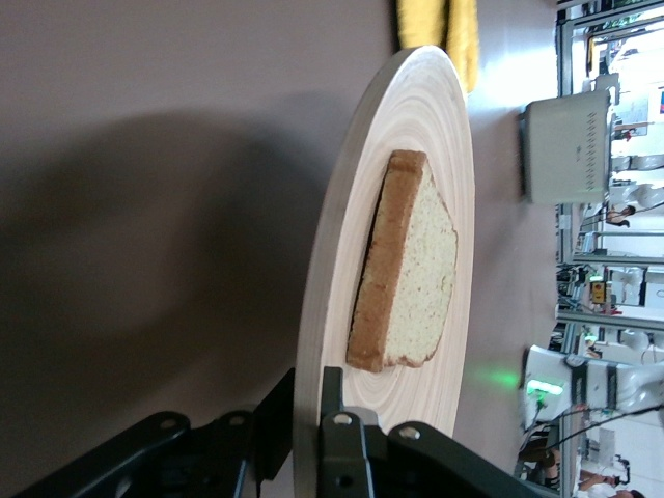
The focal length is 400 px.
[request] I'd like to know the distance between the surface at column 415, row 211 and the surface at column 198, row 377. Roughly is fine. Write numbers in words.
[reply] Six inches
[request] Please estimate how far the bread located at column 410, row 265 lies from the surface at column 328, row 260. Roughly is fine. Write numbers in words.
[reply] Three inches
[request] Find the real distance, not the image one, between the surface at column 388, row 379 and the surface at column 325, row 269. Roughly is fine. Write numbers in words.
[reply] Five inches
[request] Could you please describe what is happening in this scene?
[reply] A black gripper is holding or touching the edge of a round wooden board with a piece of bread on it, above a plain table. A pale boxy appliance, something yellow and a white robot arm with a green light are also nearby. The background looks like a busy workspace with metal frames and some people, and the picture appears turned on its side.
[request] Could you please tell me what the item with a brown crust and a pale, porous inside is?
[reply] A piece of bread
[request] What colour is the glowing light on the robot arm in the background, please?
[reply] Green
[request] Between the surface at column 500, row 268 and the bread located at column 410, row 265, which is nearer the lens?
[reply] The bread located at column 410, row 265
